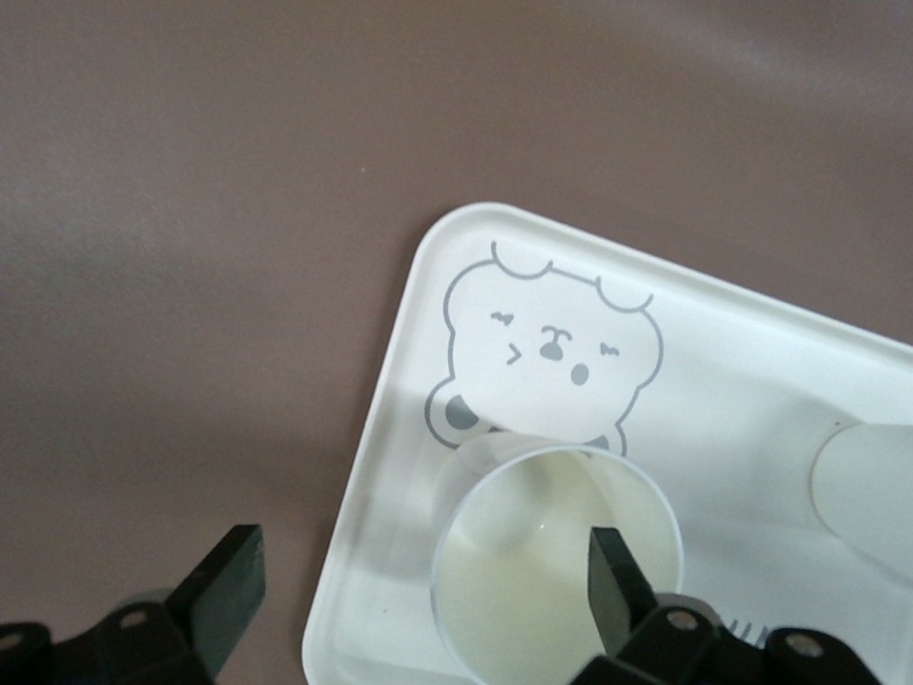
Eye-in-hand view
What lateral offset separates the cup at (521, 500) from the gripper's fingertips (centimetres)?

right 4 centimetres

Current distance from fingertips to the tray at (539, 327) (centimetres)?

11 centimetres

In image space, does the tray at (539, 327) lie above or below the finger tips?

above

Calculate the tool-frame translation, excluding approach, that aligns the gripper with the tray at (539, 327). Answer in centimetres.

right 4 centimetres, up 6 centimetres

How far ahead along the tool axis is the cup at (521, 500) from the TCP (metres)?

0.07 metres

